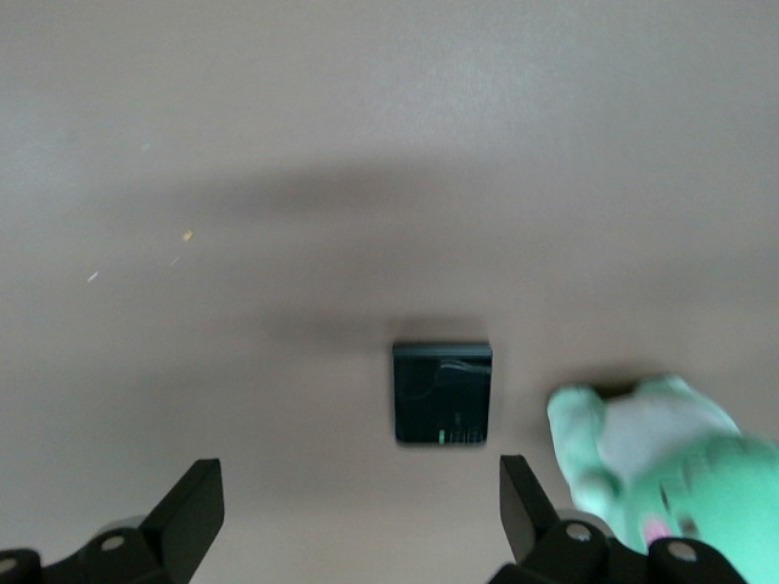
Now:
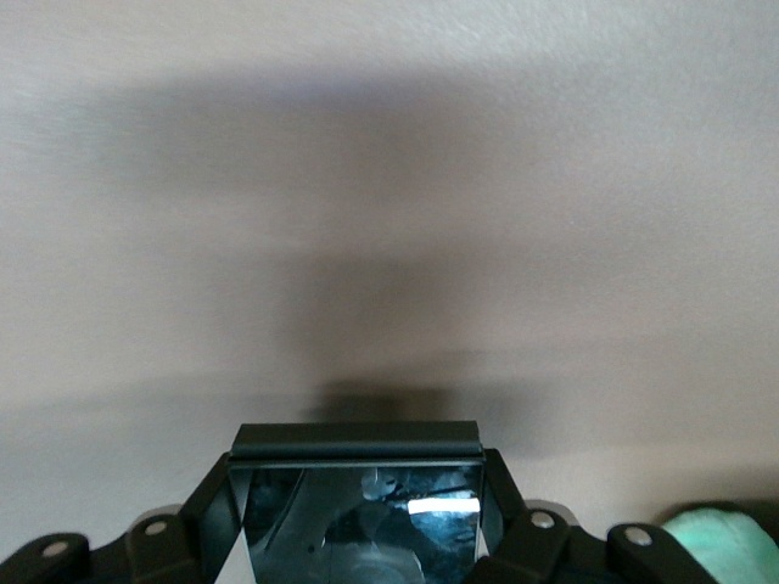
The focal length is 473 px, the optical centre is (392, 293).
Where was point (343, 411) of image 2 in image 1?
[398, 333]
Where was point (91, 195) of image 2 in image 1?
[297, 230]
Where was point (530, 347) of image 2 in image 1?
[485, 300]
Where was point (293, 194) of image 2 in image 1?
[384, 231]
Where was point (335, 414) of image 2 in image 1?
[394, 335]
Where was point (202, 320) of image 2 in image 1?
[337, 287]
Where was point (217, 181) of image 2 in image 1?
[352, 225]
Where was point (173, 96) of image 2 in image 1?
[338, 192]
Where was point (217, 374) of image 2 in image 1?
[340, 314]
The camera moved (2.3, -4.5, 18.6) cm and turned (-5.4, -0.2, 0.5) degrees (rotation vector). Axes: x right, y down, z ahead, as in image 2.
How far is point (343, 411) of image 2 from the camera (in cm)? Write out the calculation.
In image 1: (398, 333)
Lens distortion: small
Corrected for the turn = (398, 333) rotated by (5.4, 0.2, -0.5) degrees = (400, 288)
Shift in y = 288 − 411 = -123 px
Pixels from centre = 288 − 293 = -5 px
Depth = (focal length × move down − pixels from centre × move ahead) / shift = (473 × (-4.5) − (-5) × 18.6) / (-123) = (-2128.5 − (-93)) / (-123) = -2035.5 / (-123) = 16.5 cm
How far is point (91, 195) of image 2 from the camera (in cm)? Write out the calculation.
In image 1: (297, 230)
Lens distortion: small
Corrected for the turn = (297, 230) rotated by (5.4, 0.2, -0.5) degrees = (296, 185)
Shift in x = 296 − 91 = 205 px
Pixels from centre = 296 − 392 = -96 px
Depth = (focal length × move right − pixels from centre × move ahead) / shift = (473 × 2.3 − (-96) × 18.6) / 205 = (1087.9 − (-1785.6)) / 205 = 2873.5 / 205 = 14.0 cm
